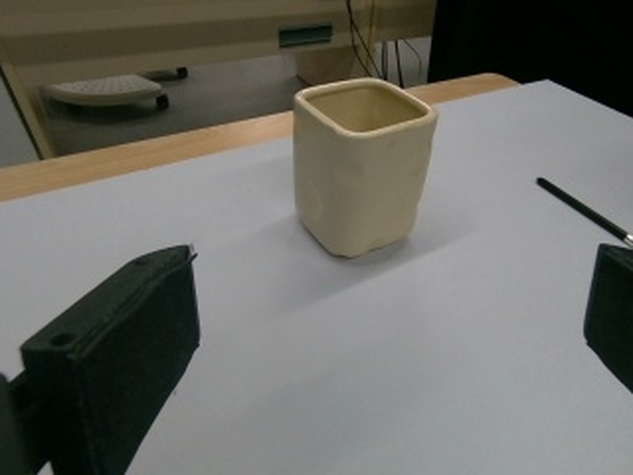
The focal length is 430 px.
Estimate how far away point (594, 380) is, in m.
0.27
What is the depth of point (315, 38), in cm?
158.9
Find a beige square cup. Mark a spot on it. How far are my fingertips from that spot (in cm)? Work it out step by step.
Where the fingertips would meet: at (383, 265), depth ≈ 11.4 cm
Beige square cup: at (357, 200), depth ≈ 28.9 cm
Ahead = object depth - fingertip depth = 28.9 - 11.4 = 17.5 cm
Right of the fingertips ≈ -0.3 cm
Down from the fingertips ≈ -3.2 cm
Straight-line distance = √(ahead² + right² + down²) = √(17.5² + (-0.3)² + (-3.2)²) = 17.8 cm
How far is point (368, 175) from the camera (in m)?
0.28
